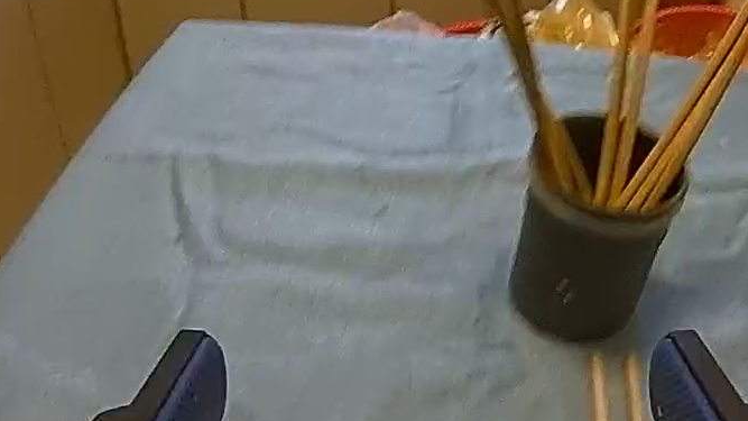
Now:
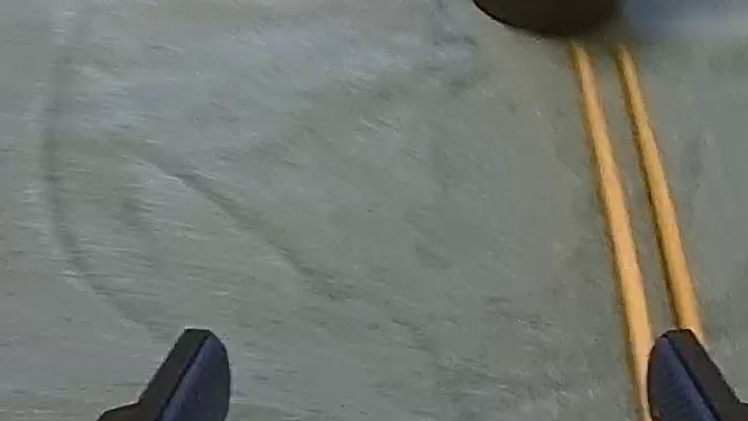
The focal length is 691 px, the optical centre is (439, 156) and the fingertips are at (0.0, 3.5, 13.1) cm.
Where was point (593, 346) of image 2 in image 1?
out of view
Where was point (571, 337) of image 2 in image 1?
out of view
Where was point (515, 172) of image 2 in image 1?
out of view
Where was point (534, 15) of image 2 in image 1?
[561, 326]
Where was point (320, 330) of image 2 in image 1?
out of view
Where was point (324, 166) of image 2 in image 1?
out of view
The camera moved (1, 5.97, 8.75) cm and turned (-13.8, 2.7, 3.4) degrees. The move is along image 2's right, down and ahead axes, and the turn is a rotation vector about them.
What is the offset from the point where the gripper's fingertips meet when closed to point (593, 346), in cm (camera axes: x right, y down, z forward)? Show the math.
Match in image 1: out of view, so can't triangulate
Depth ≈ 20.2 cm
Right of the camera ≈ 4.7 cm
Down from the camera ≈ 5.8 cm
Offset = (right, down, depth) − fingertips = (4.7, 5.8, 20.2) − (0.0, 3.5, 13.1) = (4.7, 2.3, 7.1) cm
Would the fingertips close on that exact spot? no
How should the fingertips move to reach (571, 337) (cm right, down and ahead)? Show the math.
Match in image 1: out of view, so can't triangulate
Depth ≈ 20.4 cm
Right of the camera ≈ 4.0 cm
Down from the camera ≈ 5.5 cm
Offset = (right, down, depth) − fingertips = (4.0, 5.5, 20.4) − (0.0, 3.5, 13.1) = (4.0, 2.0, 7.3) cm
Would the fingertips close on that exact spot? no
